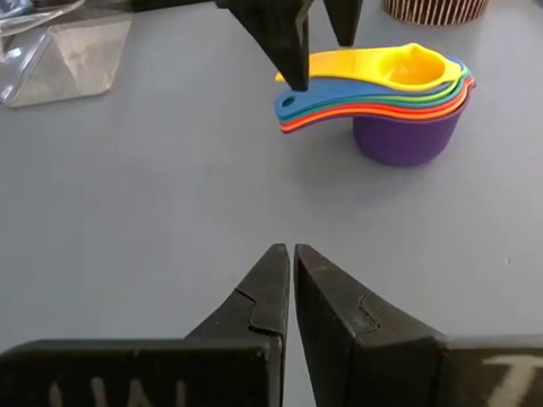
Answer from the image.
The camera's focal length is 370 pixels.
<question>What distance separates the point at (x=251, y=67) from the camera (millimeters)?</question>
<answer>The depth is 416 millimeters.</answer>
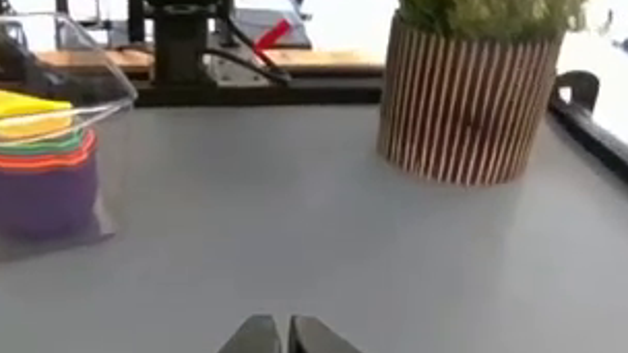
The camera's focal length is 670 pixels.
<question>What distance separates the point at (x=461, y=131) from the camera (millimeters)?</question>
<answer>The depth is 530 millimeters.</answer>
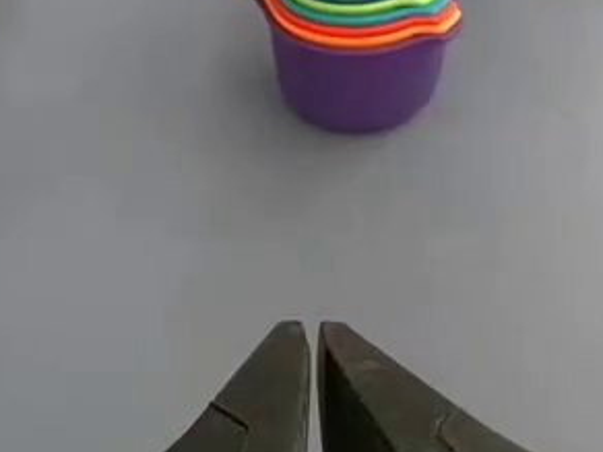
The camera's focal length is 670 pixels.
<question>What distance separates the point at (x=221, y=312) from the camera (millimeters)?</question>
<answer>The depth is 253 millimeters.</answer>
